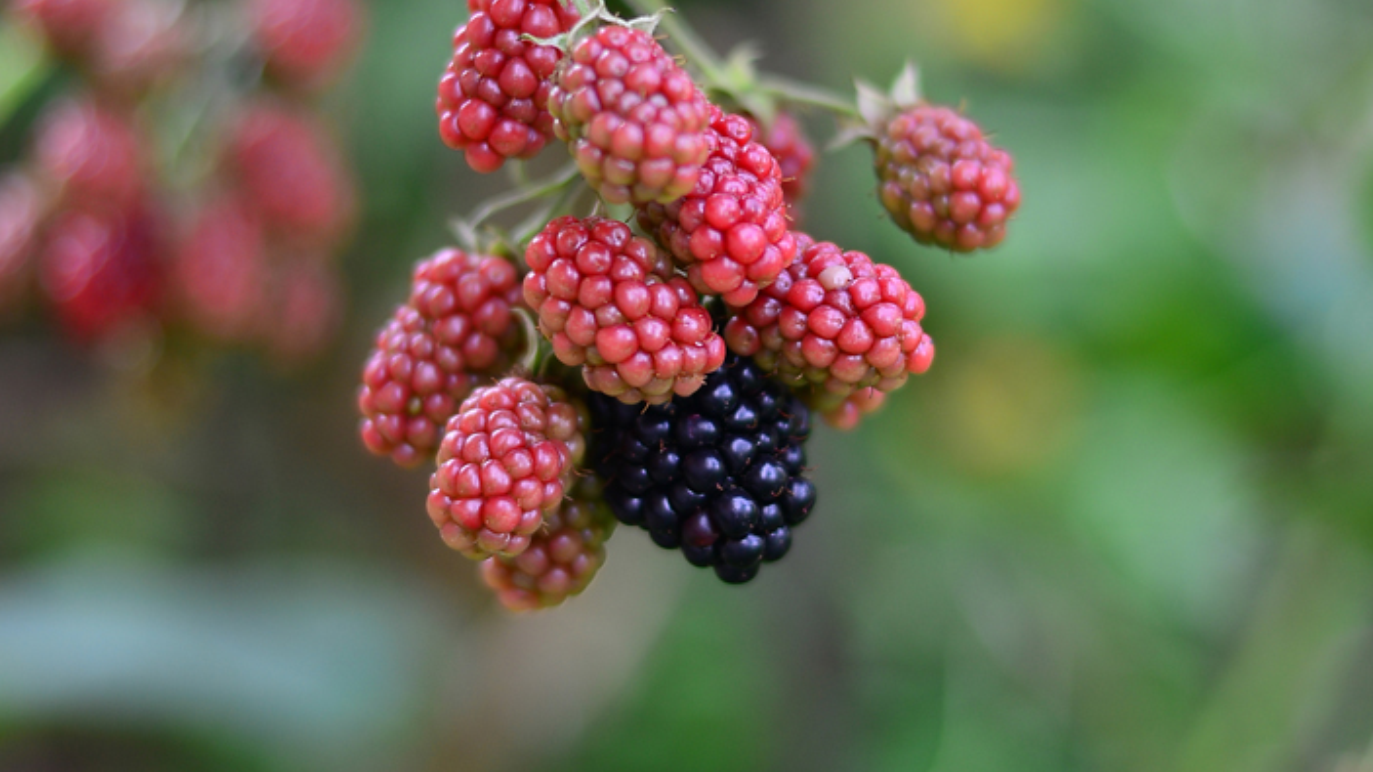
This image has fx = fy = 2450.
> What width must the gripper clear to close on the ripe black blackberry at 707,468?
A gripper closing on the ripe black blackberry at 707,468 needs an opening of about 2.0cm.
> the cluster of red berries at 651,300, width
Side to side, the width of the cluster of red berries at 651,300 is about 5.3cm.
